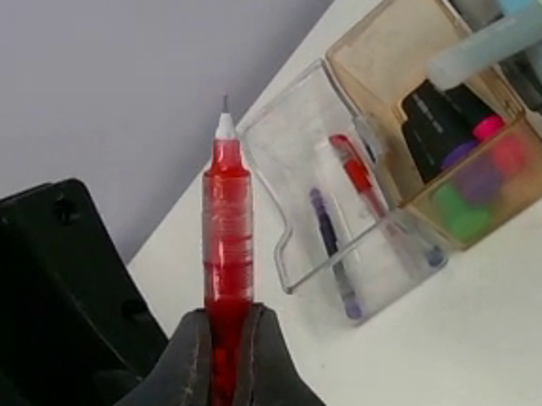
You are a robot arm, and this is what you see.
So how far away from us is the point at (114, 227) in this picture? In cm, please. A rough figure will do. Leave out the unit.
68
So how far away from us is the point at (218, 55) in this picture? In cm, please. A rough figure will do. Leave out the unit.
65
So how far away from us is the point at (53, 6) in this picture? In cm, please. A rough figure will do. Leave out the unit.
58
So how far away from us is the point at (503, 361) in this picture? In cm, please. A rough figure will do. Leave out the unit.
38
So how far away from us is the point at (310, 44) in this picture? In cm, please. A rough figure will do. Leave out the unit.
64
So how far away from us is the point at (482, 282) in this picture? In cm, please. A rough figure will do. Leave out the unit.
41
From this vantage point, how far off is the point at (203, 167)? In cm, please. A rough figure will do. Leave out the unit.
69
